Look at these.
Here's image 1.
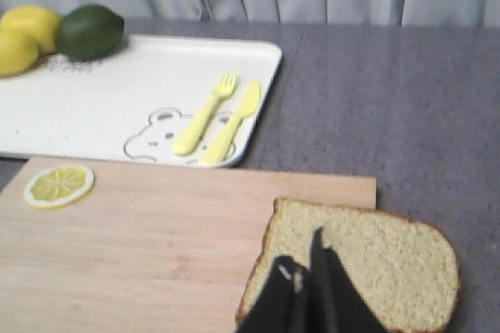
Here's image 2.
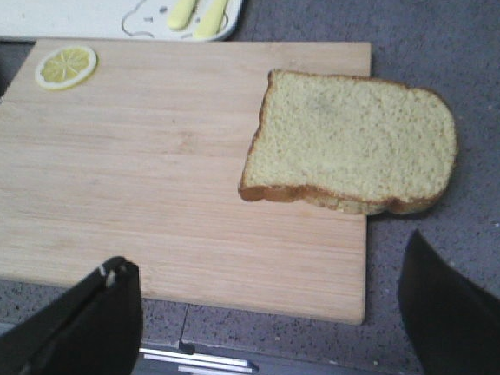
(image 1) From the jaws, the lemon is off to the left as seen in the photo.
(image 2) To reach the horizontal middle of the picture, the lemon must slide right.
